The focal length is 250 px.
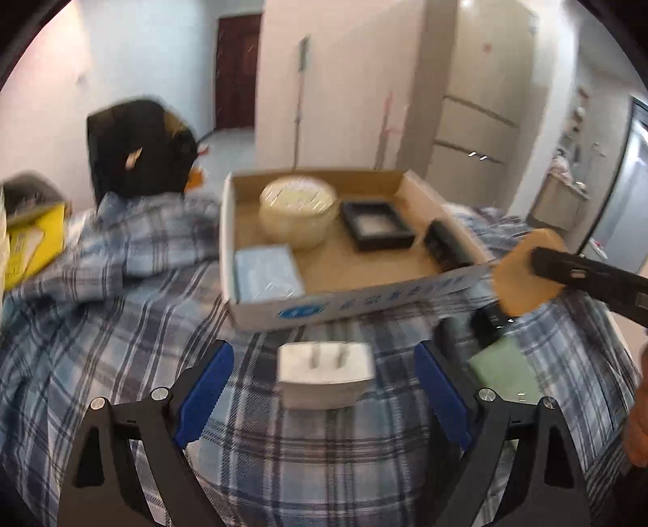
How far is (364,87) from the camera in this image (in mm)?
1183

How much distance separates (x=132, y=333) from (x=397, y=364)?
8.28 inches

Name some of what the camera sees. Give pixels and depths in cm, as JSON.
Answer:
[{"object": "white plug adapter", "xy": [324, 375], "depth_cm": 11.0}, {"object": "light blue box", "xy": [267, 275], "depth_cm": 18.6}, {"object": "cardboard tray box", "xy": [425, 198], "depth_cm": 29.0}, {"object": "round cream tin", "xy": [297, 211], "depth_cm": 20.7}, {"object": "black bar", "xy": [443, 243], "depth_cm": 23.3}, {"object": "green snap pouch", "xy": [504, 369], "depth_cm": 15.3}]

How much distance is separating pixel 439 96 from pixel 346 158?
0.760 m

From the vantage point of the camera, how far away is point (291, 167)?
1.526 metres

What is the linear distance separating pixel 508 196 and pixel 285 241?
1.765 metres

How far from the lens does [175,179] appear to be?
109.8 cm

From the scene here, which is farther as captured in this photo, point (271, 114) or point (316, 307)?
point (271, 114)

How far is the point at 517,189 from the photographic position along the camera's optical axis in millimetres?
1207

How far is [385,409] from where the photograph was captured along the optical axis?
0.141 m

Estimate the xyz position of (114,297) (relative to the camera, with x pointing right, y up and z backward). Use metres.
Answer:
(-0.194, -0.022, -0.170)

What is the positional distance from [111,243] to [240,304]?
0.183 metres

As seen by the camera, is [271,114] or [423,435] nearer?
[423,435]

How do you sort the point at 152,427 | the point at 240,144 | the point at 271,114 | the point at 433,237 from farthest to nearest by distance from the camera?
the point at 240,144 > the point at 271,114 > the point at 433,237 > the point at 152,427

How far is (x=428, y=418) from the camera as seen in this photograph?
0.136 meters

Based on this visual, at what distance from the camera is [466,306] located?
0.707 feet

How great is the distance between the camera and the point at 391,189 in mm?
333

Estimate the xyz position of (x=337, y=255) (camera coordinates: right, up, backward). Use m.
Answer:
(0.014, 0.018, -0.241)
